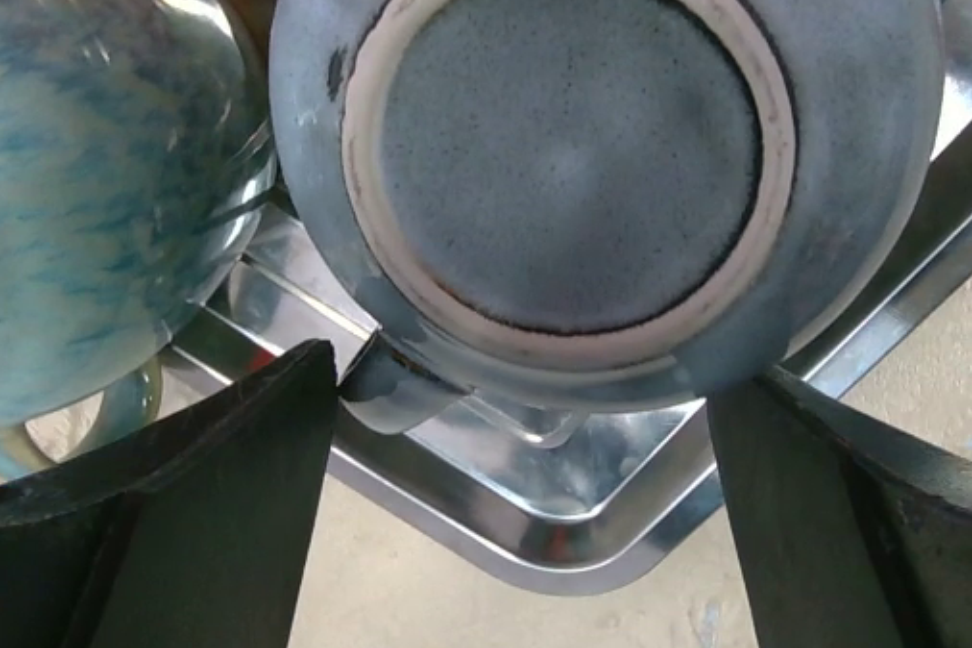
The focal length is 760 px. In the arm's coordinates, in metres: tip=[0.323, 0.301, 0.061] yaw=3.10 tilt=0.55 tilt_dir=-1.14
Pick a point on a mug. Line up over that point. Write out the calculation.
Mug: at (606, 47)
Spot straight below the gripper: (574, 271)
Gap right in the picture ≈ 0.022 m
Gap up in the picture ≈ 0.065 m
Picture right, in the arm's axes = (cos(yaw), sin(yaw)) = (cos(3.10), sin(3.10)) = (-0.999, 0.042)
Picture up, in the arm's axes = (-sin(yaw), cos(yaw)) = (-0.042, -0.999)
Move = gap right · picture right + gap up · picture up = 0.022 · (-0.999, 0.042) + 0.065 · (-0.042, -0.999) = (-0.025, -0.064) m
Target = tip + move = (0.323, 0.301) + (-0.025, -0.064) = (0.298, 0.237) m
Distance to move = √((-0.025)² + (-0.064)²) = 0.069 m
Lined up before moving (within 0.02 m)? 0.069 ≥ 0.02, so no
